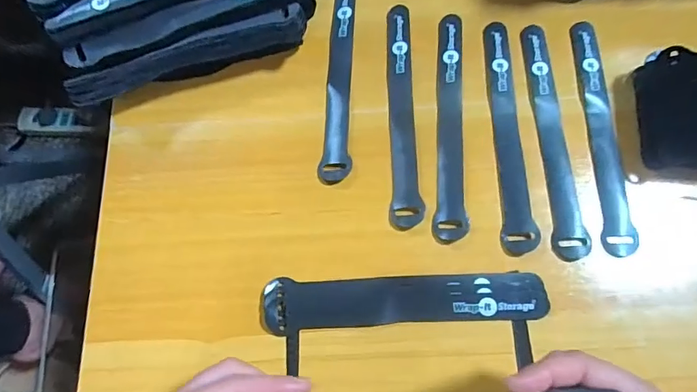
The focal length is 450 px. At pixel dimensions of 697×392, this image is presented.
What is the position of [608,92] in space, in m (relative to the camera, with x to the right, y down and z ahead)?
(0.219, -0.087, 0.383)

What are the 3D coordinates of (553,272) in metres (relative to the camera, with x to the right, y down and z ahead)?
(0.149, 0.056, 0.331)

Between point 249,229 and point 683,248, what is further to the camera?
point 683,248

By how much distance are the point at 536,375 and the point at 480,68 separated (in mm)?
261

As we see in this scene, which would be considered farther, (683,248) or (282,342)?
(683,248)

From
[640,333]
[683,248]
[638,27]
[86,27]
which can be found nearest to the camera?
[640,333]

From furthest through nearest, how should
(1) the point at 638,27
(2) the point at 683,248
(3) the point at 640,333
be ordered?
(2) the point at 683,248
(1) the point at 638,27
(3) the point at 640,333

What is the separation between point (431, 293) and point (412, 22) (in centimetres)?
24.6

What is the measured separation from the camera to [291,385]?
0.809 ft

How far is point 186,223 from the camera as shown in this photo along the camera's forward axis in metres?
0.365

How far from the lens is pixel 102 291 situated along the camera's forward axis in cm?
34.3

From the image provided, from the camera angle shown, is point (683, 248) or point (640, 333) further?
point (683, 248)

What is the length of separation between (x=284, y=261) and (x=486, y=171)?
0.572 ft

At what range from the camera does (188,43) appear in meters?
0.380

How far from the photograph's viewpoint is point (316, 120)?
15.40 inches

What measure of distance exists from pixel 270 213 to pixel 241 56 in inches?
5.63

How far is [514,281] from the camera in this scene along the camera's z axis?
0.329 metres

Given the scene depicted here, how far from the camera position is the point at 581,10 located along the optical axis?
421mm

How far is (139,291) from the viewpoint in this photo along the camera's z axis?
343 mm

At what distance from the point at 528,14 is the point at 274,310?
0.346 meters

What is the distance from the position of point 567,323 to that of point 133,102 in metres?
0.393

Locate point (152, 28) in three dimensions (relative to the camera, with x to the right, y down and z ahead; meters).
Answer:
(-0.158, -0.135, 0.367)

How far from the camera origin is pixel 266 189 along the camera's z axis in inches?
14.64
